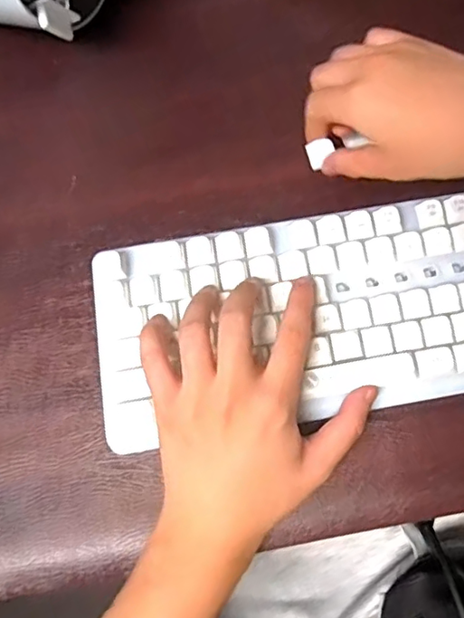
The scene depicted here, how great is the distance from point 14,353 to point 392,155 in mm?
265

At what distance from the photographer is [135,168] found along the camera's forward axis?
1.361 ft

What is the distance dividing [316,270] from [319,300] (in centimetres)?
2.1

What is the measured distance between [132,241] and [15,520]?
7.24 inches

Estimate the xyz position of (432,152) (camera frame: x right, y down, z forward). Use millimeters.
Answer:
(107, -83, 290)

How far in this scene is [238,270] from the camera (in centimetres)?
35.9

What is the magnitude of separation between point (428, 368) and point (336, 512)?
10.0 cm

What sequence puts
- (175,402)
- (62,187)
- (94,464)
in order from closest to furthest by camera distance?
(175,402)
(94,464)
(62,187)

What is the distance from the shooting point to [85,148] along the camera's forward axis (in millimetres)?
419

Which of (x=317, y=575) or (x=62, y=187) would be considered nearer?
(x=62, y=187)

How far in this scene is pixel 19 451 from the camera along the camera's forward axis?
36.6 cm

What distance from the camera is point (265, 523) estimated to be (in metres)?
0.309

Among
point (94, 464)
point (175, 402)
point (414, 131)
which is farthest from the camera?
point (94, 464)

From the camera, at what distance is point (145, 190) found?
411 mm

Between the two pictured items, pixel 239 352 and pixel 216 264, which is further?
pixel 216 264

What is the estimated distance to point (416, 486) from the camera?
33.5cm

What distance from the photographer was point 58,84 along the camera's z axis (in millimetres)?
424

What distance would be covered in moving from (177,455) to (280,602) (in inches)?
10.66

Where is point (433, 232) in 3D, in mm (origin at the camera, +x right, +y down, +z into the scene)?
(130, -49, 352)

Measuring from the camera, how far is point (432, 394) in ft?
1.088

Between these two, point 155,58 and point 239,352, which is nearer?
point 239,352

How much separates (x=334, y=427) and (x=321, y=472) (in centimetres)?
2.6

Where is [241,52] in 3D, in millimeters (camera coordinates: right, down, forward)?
(8, -190, 419)
